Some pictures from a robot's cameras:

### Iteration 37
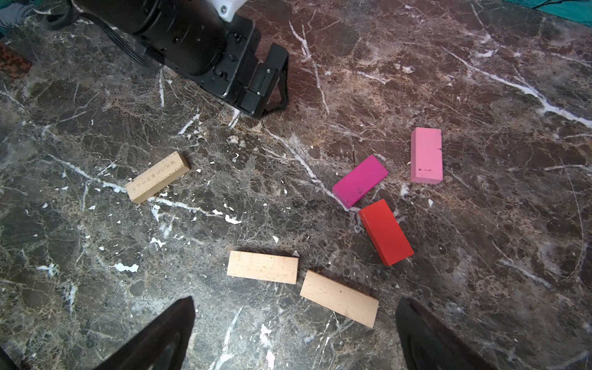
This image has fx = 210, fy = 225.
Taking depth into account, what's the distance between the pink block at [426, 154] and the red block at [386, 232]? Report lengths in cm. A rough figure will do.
10 centimetres
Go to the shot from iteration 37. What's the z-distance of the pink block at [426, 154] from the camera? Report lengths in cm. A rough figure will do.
24 centimetres

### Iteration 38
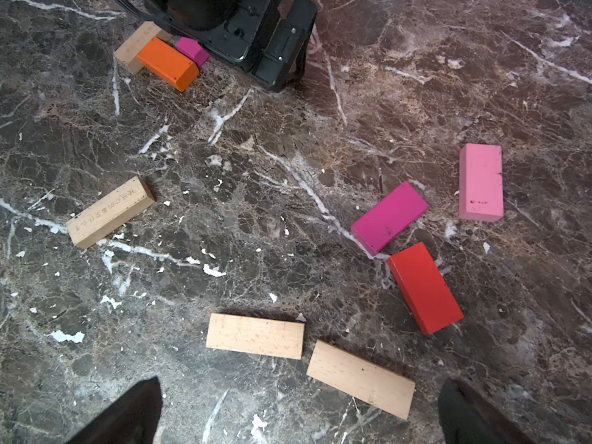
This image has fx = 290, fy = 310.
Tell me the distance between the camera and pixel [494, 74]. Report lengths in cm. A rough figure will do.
29 centimetres
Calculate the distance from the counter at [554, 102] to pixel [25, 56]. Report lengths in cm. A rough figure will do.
58 centimetres
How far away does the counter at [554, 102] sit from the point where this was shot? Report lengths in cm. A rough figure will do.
27 centimetres
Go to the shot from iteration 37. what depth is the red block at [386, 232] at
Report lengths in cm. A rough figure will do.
22 centimetres
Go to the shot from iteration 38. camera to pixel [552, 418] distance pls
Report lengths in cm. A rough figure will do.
20 centimetres
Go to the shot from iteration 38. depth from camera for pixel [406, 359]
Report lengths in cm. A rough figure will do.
22 centimetres
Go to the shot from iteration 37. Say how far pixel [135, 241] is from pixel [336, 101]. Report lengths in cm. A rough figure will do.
31 centimetres
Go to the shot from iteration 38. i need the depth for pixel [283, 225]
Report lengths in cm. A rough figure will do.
26 centimetres
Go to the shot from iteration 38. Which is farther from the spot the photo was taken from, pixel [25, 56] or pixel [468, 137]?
pixel [25, 56]
